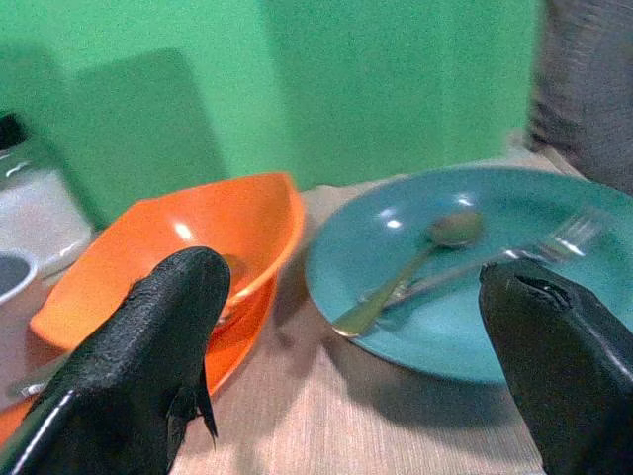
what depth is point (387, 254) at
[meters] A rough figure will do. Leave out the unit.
0.30
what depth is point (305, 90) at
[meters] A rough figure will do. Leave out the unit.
0.40
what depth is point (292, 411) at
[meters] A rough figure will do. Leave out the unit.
0.22
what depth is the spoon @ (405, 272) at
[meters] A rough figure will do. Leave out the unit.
0.28
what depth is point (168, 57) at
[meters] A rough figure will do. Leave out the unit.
0.39
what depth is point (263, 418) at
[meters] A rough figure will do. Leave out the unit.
0.22
